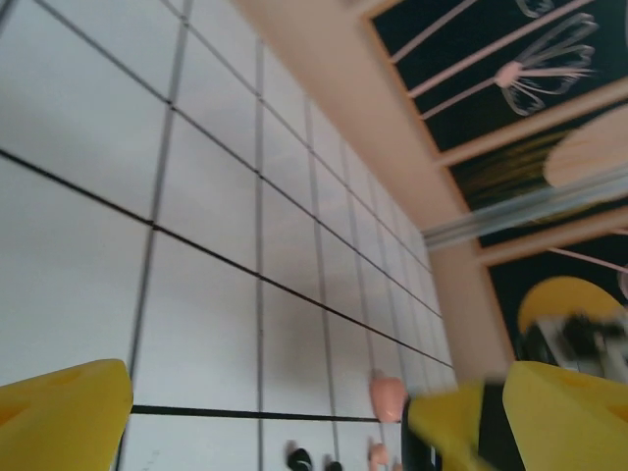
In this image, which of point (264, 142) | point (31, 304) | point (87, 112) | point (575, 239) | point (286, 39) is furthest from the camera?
point (575, 239)

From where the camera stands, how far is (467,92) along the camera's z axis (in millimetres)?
585

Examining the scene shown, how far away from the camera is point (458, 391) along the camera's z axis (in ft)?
0.614

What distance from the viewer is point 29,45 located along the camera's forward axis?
0.197m

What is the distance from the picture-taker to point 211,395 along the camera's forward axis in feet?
0.746

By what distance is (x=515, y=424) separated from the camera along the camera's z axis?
0.092m

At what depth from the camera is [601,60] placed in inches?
21.68

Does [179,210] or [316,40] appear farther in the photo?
[316,40]

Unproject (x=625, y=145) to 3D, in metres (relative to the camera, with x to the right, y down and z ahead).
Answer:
(0.588, -0.173, 0.721)

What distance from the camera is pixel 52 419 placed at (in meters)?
0.066

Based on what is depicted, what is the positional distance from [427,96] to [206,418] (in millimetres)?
539

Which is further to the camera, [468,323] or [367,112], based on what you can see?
[468,323]

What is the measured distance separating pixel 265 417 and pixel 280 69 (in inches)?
15.31

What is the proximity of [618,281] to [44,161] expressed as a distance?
90.6 cm

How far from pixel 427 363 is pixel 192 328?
48.8cm

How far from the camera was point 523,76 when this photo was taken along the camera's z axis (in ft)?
1.853

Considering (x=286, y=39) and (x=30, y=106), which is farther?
(x=286, y=39)

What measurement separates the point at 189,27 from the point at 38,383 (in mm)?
333

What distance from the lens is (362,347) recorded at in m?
0.429

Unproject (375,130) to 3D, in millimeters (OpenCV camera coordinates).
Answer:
(104, -177, 639)

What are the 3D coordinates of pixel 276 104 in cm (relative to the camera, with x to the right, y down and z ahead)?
(-4.0, -14.9, 43.2)

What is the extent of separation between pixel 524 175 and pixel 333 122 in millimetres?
445

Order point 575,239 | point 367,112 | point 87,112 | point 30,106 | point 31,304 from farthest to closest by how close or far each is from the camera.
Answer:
1. point 575,239
2. point 367,112
3. point 87,112
4. point 30,106
5. point 31,304
